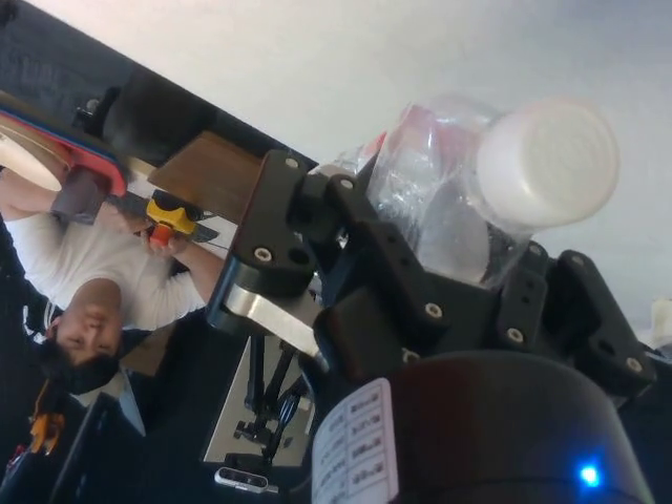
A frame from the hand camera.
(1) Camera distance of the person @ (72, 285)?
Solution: 1.79 metres
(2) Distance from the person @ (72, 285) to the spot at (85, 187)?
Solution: 0.63 metres
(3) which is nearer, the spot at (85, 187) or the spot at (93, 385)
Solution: The spot at (85, 187)
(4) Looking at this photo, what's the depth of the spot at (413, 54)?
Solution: 0.45 metres
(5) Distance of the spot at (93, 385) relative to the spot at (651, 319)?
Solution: 1.44 metres
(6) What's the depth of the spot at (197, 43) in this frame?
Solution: 0.54 metres
